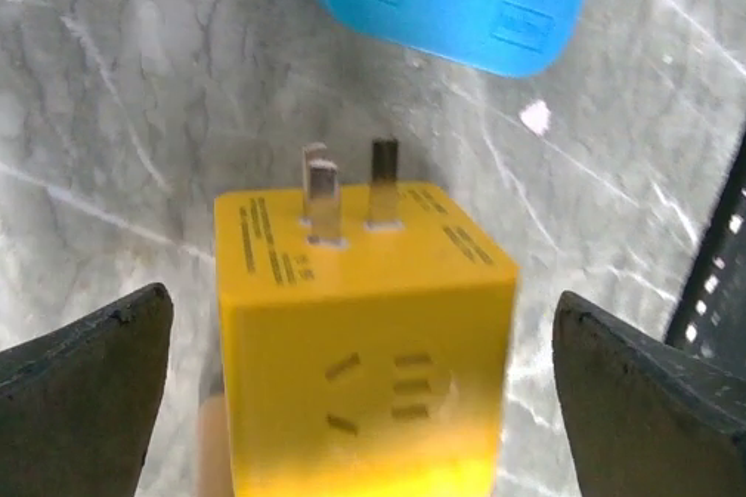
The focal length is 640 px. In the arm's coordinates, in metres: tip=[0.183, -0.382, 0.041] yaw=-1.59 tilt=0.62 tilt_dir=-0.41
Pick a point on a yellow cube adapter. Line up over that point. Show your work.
Yellow cube adapter: pixel (365, 281)
Spot straight below the gripper: (362, 300)
Error right in the image ≈ -0.005 m
Error up in the image ≈ 0.015 m
Image right, in the arm's axes = (cos(yaw), sin(yaw)) = (cos(-1.59), sin(-1.59)) = (-0.019, -1.000)
Image up, in the arm's axes = (-sin(yaw), cos(yaw)) = (1.000, -0.019)
Move = error right × image right + error up × image up = -0.005 × (-0.019, -1.000) + 0.015 × (1.000, -0.019) = (0.015, 0.005) m
New position = tip + move = (0.183, -0.382) + (0.015, 0.005) = (0.198, -0.377) m
Length of the move = √(0.015² + 0.005²) = 0.016 m
Lined up already (within 0.02 m)? 0.016 < 0.02, so yes
